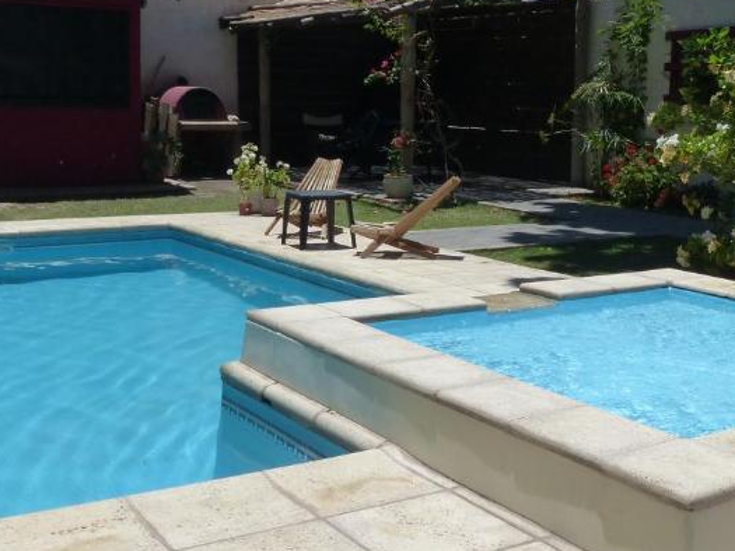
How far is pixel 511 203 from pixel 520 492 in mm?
9922

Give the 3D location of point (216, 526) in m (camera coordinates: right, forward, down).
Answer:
(-0.51, 3.85, 0.86)

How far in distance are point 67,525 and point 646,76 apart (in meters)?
11.8

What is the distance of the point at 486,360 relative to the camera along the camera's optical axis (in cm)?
597

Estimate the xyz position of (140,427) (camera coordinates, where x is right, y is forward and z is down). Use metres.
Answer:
(-1.25, 6.27, 0.84)

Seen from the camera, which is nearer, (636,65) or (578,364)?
(578,364)

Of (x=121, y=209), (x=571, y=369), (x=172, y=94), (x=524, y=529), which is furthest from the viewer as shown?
(x=172, y=94)

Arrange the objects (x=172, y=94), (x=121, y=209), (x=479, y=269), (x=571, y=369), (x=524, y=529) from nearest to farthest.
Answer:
(x=524, y=529)
(x=571, y=369)
(x=479, y=269)
(x=121, y=209)
(x=172, y=94)

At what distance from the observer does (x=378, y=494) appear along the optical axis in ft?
13.7

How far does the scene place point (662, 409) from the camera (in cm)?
534

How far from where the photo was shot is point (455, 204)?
44.3 ft

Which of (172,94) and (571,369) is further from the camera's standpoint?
(172,94)

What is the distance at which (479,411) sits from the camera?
4176mm

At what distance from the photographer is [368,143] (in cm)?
1604

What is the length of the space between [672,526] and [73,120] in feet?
43.1

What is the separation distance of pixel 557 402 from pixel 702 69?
5492 mm

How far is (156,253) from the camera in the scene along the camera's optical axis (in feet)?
36.7

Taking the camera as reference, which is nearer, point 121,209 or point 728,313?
point 728,313

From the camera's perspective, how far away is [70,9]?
15.0 meters

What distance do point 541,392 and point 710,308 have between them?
3003 millimetres

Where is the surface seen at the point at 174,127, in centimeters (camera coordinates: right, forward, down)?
(-279, 1627, -214)

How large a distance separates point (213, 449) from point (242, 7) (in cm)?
1355

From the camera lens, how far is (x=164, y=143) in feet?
53.1
